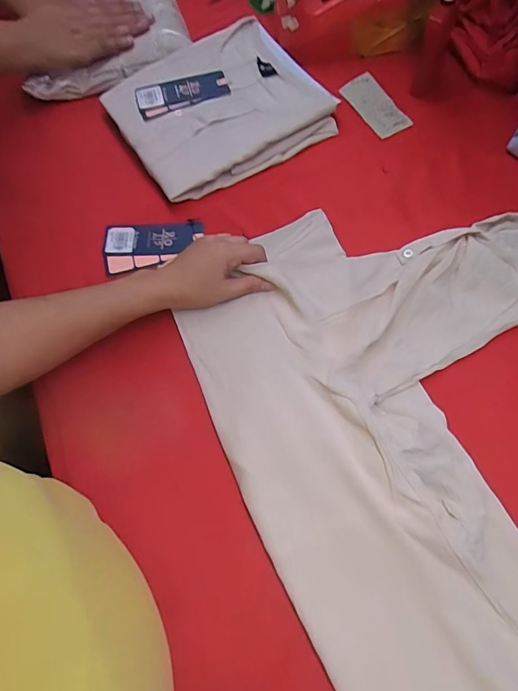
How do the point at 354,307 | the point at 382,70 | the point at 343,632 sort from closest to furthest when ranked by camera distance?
the point at 343,632, the point at 354,307, the point at 382,70

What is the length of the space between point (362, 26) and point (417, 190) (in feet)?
0.875

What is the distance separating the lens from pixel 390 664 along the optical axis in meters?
0.347

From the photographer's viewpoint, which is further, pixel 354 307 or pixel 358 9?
pixel 358 9

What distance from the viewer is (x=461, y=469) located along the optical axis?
1.277 feet

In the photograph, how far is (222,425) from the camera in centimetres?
41.8

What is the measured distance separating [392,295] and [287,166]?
22.7cm

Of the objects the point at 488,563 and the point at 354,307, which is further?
the point at 354,307

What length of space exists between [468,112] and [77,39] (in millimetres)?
541

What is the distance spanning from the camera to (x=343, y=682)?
1.144 ft

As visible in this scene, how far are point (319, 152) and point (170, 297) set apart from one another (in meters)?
0.292

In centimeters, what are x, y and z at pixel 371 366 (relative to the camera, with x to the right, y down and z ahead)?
(11.0, 2.0, 42.4)

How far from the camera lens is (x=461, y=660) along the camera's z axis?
34.0 cm

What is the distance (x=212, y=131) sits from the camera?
55.0 centimetres

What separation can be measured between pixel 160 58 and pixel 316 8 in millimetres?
220

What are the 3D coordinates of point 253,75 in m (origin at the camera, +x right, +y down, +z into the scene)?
(-0.008, -0.359, 0.579)

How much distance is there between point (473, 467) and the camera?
39.0 centimetres

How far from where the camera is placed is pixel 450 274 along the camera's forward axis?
46.8cm

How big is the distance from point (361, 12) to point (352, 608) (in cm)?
71.5

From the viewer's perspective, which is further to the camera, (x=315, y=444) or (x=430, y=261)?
(x=430, y=261)

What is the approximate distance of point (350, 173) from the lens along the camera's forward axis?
1.825 feet

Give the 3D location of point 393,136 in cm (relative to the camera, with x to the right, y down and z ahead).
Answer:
(17.7, -27.6, 57.4)

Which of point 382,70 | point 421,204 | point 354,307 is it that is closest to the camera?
point 354,307
